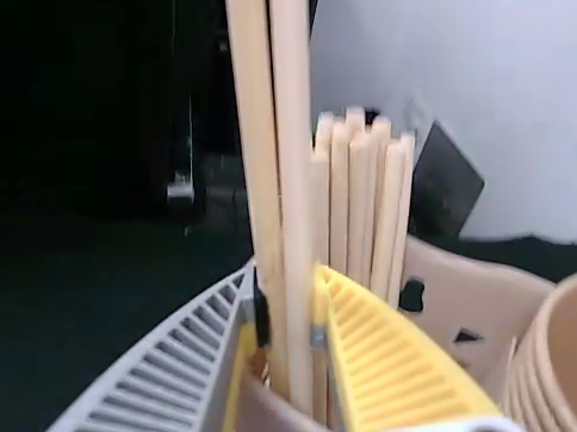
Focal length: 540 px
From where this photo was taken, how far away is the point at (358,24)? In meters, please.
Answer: 1.501 meters from the camera.
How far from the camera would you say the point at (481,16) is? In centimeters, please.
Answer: Roughly 103.9 centimeters.
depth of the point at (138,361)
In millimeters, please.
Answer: Roughly 93 millimeters from the viewpoint.
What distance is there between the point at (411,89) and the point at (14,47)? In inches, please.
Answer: I'd say 41.7 inches.
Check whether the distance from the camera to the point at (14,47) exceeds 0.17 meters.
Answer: yep
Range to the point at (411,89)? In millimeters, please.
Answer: The camera is 1316 millimeters from the point at (411,89).
